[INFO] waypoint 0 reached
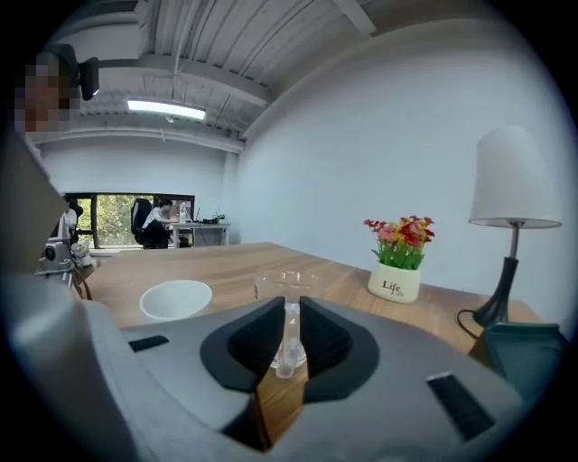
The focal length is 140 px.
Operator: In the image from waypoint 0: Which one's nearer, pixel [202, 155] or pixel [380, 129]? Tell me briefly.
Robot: Pixel [380, 129] is closest.
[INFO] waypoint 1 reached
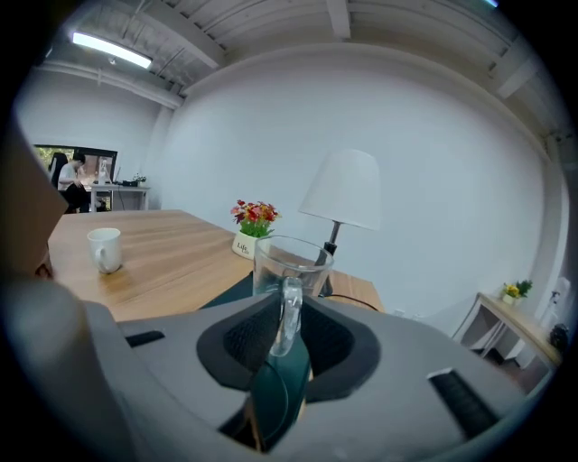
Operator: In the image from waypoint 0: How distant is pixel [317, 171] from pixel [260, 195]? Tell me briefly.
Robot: Around 105.7 cm.
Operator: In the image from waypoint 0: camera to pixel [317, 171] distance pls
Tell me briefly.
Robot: Pixel [317, 171] sits about 117.2 cm away.
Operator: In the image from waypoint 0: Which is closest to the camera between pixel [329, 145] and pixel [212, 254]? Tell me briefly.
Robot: It's pixel [212, 254].
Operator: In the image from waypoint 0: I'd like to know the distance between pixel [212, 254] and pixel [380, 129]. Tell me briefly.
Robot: Looks like 127.4 cm.
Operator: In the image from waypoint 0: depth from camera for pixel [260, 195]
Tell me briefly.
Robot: The camera is 196.8 cm from pixel [260, 195].
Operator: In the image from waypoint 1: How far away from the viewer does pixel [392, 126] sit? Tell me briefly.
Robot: The camera is 70.9 cm from pixel [392, 126].
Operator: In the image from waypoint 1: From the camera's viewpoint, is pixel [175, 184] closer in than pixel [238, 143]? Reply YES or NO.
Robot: NO
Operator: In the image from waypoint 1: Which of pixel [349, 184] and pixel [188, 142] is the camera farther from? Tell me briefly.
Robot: Probably pixel [188, 142].
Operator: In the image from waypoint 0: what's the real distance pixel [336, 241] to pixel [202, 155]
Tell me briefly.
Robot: approx 337.2 cm
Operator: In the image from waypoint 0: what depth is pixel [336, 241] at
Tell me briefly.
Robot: Somewhere near 106.2 cm.
